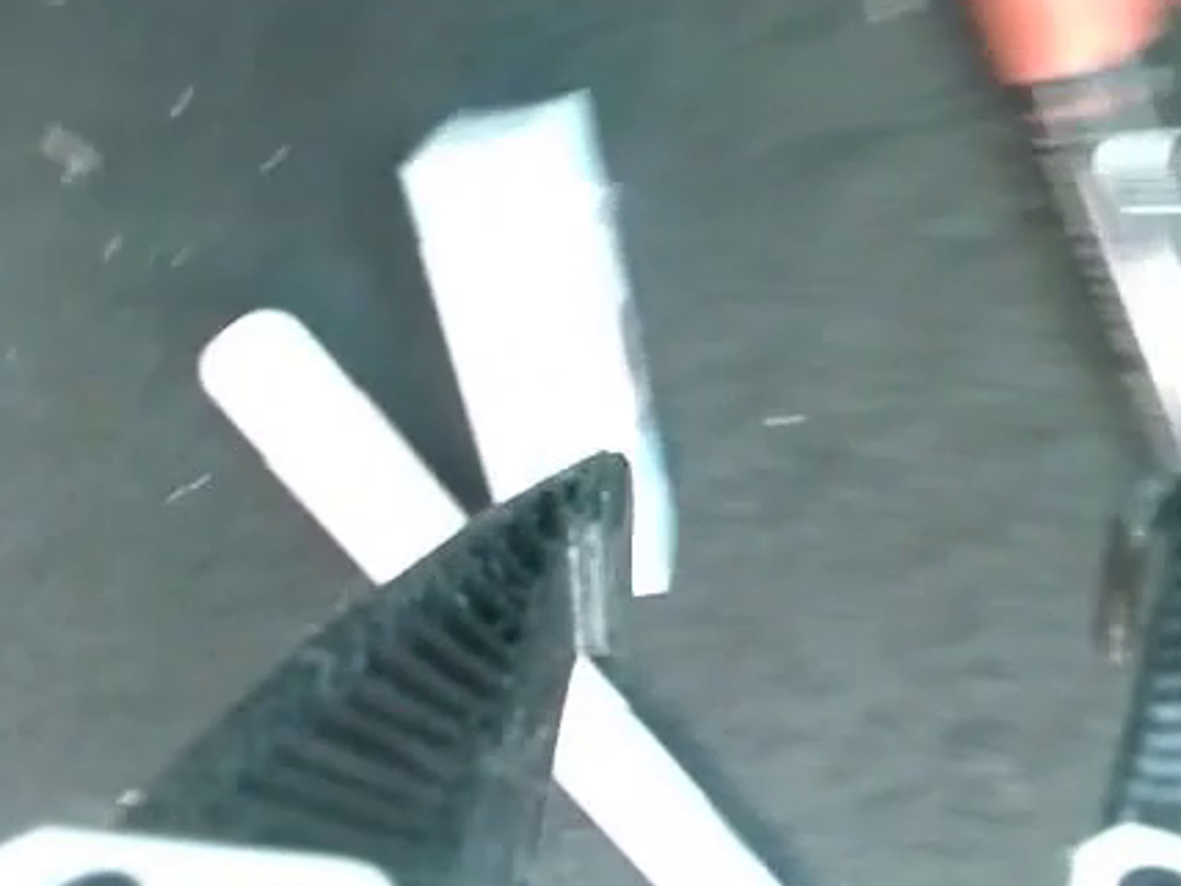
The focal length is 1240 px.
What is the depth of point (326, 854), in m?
0.082
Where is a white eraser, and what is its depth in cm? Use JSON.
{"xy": [509, 189], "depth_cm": 14.6}
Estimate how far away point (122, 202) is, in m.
0.153
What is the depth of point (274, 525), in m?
0.173
